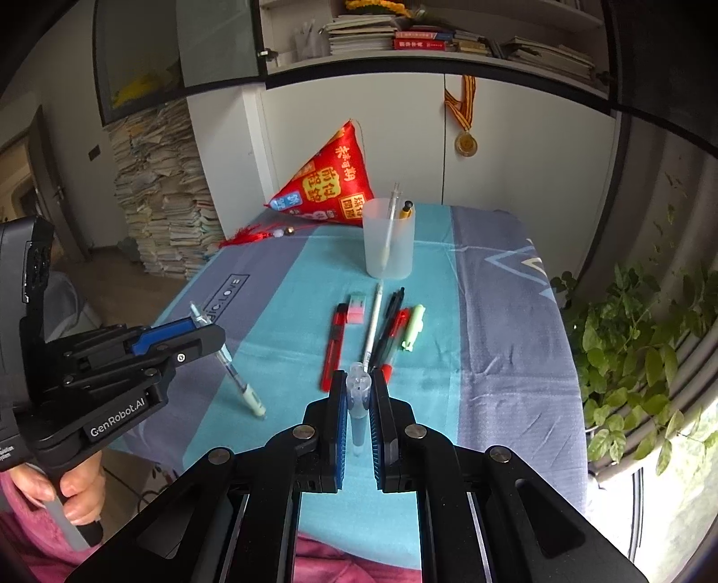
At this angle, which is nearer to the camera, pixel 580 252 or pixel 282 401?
pixel 282 401

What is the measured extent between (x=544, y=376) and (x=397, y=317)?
18.6 centimetres

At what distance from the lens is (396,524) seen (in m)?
0.167

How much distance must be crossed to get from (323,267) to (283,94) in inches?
23.75

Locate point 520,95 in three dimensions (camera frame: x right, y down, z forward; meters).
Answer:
(0.418, -0.537, 0.455)

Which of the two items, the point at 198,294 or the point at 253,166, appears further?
the point at 253,166

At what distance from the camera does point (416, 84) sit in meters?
0.523

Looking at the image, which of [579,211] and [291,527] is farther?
[579,211]

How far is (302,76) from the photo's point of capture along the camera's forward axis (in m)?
0.569

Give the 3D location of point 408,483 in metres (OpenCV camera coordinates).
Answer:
(0.015, 0.052, 0.068)

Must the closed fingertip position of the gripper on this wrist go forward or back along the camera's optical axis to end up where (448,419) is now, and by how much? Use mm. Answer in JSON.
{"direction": "forward", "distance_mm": 101}

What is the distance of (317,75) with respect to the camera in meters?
0.560

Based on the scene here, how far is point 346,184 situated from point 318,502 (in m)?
0.451

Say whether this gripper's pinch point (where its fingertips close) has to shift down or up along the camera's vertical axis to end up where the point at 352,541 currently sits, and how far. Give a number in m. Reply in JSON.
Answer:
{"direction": "down", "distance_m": 0.150}

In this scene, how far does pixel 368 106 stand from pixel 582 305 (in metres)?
0.767

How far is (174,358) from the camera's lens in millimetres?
127

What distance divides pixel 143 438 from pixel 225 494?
28.5 centimetres

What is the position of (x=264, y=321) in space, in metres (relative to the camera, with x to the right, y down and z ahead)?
(-0.118, 0.019, 0.341)

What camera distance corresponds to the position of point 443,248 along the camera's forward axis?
0.426 m

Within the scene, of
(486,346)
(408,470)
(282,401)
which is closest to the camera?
(408,470)

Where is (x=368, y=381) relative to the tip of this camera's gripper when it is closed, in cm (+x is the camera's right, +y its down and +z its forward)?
(0.4, -0.5, -1.5)

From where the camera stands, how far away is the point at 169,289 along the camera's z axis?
133.7 centimetres

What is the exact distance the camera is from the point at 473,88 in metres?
0.484

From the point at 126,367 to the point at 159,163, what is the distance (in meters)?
1.269

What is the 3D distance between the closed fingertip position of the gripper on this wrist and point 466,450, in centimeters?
6.7

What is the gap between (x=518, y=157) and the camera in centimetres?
57.6

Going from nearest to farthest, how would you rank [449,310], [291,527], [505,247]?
[291,527] < [449,310] < [505,247]
